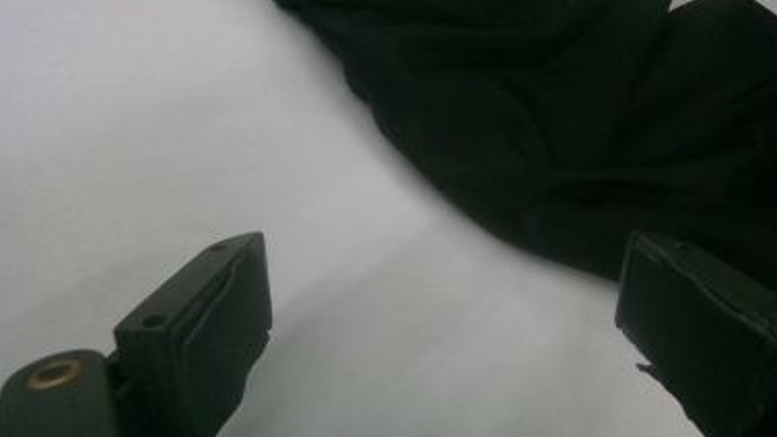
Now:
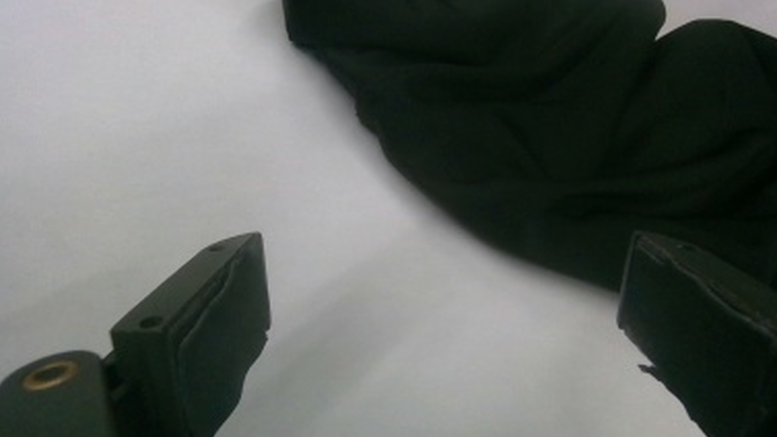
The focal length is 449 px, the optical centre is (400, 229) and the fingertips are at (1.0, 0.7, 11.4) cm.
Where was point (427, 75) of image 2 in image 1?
[423, 37]
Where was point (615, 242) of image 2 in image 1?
[620, 231]
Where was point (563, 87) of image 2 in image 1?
[570, 54]
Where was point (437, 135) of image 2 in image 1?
[435, 104]
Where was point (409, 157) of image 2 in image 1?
[403, 128]
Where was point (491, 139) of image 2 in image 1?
[492, 110]
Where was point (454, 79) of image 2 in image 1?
[453, 42]
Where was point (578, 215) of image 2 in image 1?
[582, 197]
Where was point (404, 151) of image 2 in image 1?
[397, 121]
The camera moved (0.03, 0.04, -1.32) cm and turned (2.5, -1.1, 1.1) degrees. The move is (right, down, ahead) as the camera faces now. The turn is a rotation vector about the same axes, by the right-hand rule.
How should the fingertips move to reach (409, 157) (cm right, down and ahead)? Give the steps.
Match in image 1: (403, 128)
Lens distortion: small
Without the rotation = (403, 128) rotated by (-2.5, 1.1, -1.1) degrees = (410, 148)
Shift in y = 148 - 157 = -9 px, too small to triangulate
Depth by eye ≈ 17.4 cm
Right of the camera = (x - centre x) · depth / focal length = (409 - 400) · 17.4 / 449 = 0.3 cm
Down from the camera = (y - centre y) · depth / focal length = (157 - 229) · 17.4 / 449 = -2.8 cm
From the fingertips = (right, down, depth) - fingertips = (0.3, -2.8, 17.4) - (1.0, 0.7, 11.4) = (-0.7, -3.5, 6.0) cm
Would closing now pinch that exact spot? no
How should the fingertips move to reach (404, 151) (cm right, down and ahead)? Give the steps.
Match in image 1: (397, 121)
Lens distortion: small
Without the rotation = (397, 121) rotated by (-2.5, 1.1, -1.1) degrees = (404, 142)
Shift in y = 142 - 151 = -9 px, too small to triangulate
Depth by eye ≈ 17.5 cm
Right of the camera = (x - centre x) · depth / focal length = (404 - 400) · 17.5 / 449 = 0.2 cm
Down from the camera = (y - centre y) · depth / focal length = (151 - 229) · 17.5 / 449 = -3.0 cm
From the fingertips = (right, down, depth) - fingertips = (0.2, -3.0, 17.5) - (1.0, 0.7, 11.4) = (-0.8, -3.7, 6.1) cm
Would closing now pinch that exact spot? no
